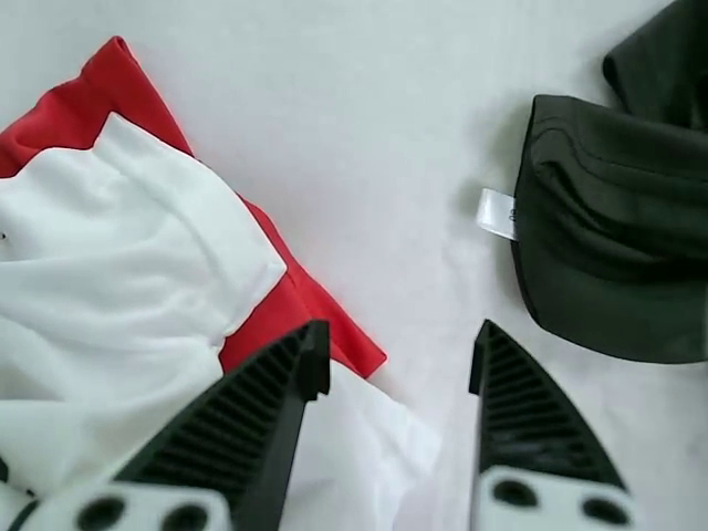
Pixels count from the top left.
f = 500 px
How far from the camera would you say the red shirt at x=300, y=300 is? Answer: about 17.5 cm
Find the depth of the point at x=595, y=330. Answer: about 18.2 cm
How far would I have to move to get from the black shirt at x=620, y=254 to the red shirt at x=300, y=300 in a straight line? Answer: about 11.5 cm
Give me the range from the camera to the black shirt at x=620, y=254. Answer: about 17.9 cm
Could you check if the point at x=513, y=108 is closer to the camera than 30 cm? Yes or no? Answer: yes
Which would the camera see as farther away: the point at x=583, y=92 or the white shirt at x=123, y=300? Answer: the point at x=583, y=92
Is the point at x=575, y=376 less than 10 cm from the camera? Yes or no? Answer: no
